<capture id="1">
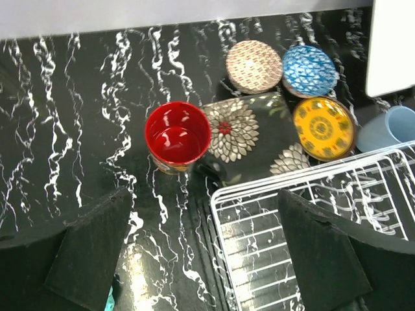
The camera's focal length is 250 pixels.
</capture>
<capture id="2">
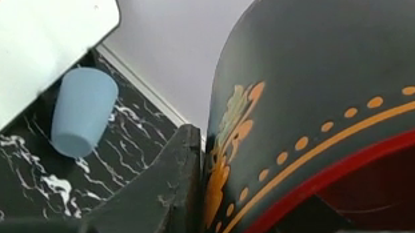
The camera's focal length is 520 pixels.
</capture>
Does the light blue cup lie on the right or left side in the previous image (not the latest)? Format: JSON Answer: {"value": "right"}
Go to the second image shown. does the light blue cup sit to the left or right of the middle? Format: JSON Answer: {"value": "left"}
